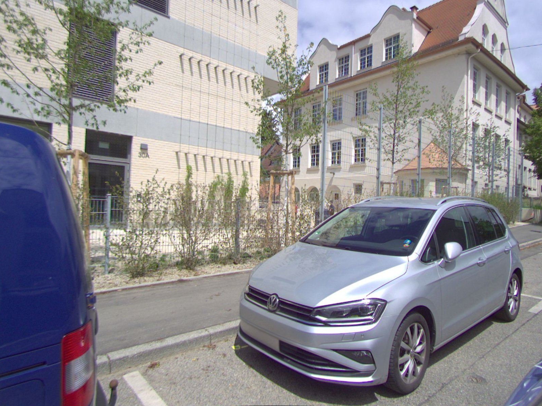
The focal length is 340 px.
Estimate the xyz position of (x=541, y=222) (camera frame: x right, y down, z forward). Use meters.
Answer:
(15.93, 1.07, 18.24)

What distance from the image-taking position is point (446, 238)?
158 inches

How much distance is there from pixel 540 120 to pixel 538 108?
193 inches

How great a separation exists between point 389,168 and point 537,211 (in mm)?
10447

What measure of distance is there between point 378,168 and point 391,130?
3.33 m

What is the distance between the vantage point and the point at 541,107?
116 ft

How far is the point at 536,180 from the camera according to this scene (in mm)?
44859

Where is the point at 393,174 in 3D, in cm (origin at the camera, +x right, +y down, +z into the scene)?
(1065, -222, 2616)

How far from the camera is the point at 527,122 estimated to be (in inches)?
1583

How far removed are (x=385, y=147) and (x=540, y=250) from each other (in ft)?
61.2

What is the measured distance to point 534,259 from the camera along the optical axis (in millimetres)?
8621

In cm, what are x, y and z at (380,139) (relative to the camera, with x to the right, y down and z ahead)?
(1029, -521, 2793)

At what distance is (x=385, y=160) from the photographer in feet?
90.5

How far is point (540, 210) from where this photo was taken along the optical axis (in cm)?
1895

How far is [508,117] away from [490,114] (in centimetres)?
412

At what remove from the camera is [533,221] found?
18.7 meters

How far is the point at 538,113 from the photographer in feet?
116

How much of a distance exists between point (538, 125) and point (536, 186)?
17.8m
